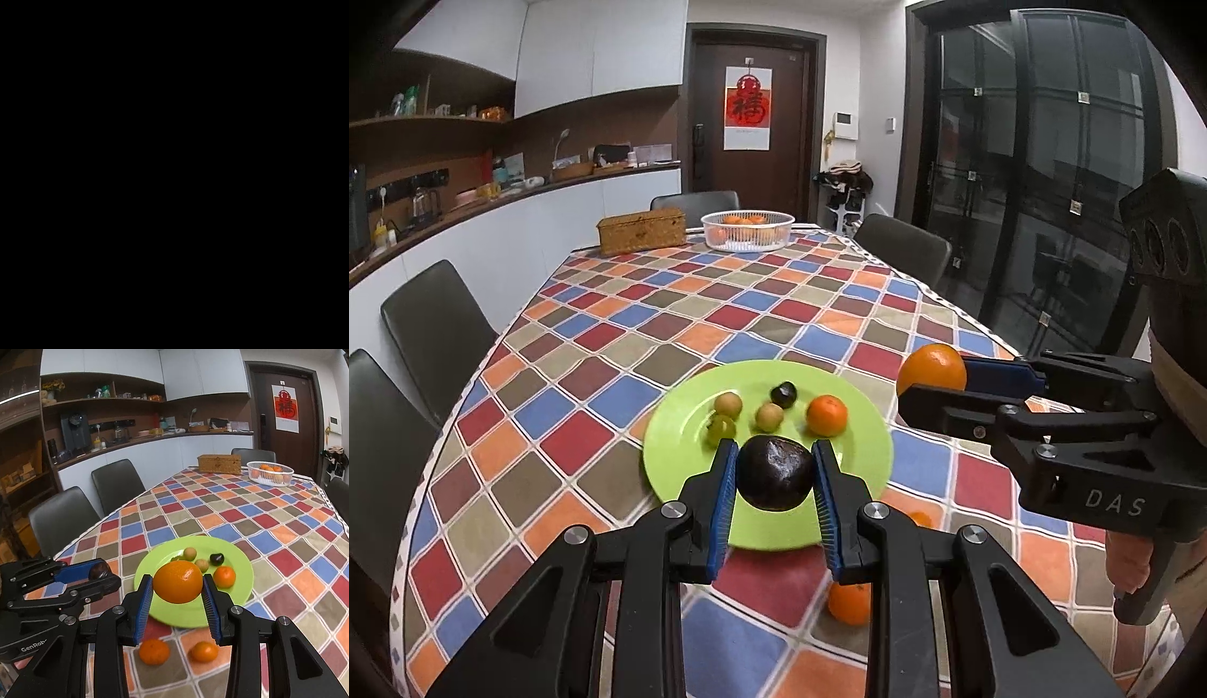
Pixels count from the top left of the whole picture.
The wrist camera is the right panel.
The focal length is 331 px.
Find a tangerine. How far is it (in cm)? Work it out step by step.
Pixel: (827, 415)
Endpoints: (806, 415), (848, 418)
Span in pixels = √((848 − 806)² + (418 − 415)²) = 42 px
Real span ≈ 3.9 cm
Distance from the camera = focal length × real span ÷ span in pixels = 331 × 3.9 ÷ 42 = 30.7 cm
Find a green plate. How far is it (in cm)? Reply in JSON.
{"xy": [681, 430], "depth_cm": 29.3}
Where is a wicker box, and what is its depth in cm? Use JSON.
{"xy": [642, 231], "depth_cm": 81.2}
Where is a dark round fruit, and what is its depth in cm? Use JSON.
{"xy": [775, 472], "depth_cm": 10.3}
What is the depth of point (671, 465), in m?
0.257
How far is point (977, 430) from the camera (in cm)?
10.0
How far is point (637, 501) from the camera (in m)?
0.240
